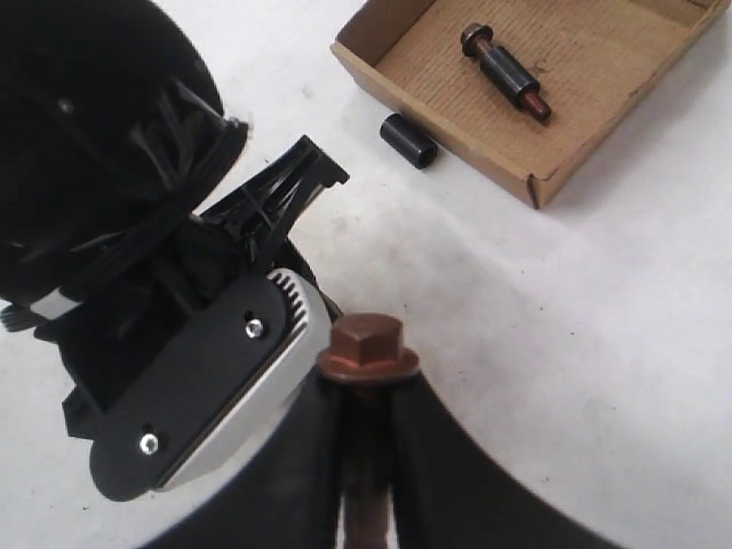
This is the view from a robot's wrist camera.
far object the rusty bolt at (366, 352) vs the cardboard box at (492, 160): cardboard box
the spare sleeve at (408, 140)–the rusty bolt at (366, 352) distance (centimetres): 23
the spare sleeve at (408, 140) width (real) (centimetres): 2
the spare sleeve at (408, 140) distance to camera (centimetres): 32
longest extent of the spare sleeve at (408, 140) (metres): 0.04
